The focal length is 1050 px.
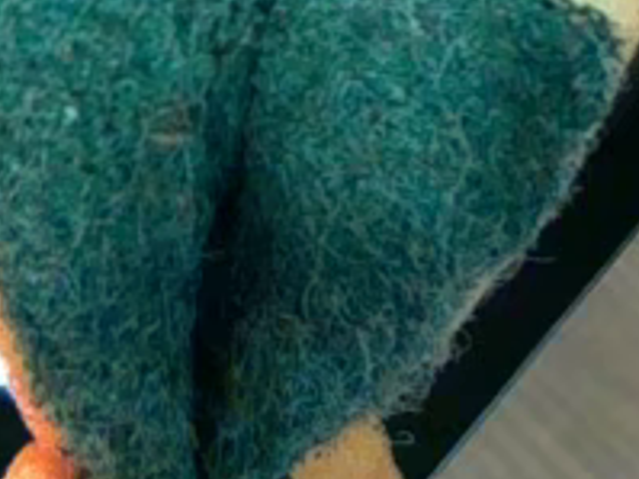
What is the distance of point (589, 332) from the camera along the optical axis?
0.895 ft

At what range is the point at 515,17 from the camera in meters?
0.068

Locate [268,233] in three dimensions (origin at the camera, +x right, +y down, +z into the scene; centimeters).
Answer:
(-0.4, -0.1, 7.5)

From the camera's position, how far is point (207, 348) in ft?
0.251

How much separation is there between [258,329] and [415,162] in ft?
0.054

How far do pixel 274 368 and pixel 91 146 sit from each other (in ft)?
0.067

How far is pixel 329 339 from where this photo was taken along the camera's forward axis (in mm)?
74

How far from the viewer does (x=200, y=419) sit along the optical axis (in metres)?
0.076

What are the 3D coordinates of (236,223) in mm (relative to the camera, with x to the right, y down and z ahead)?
(-6, -1, 75)

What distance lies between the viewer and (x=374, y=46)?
0.070m

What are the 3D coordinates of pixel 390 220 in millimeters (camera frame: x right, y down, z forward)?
(4, -1, 72)

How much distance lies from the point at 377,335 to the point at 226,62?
2.1 cm

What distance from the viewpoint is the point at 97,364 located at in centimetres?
7.1

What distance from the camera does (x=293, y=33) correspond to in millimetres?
70

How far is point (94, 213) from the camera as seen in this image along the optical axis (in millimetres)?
69
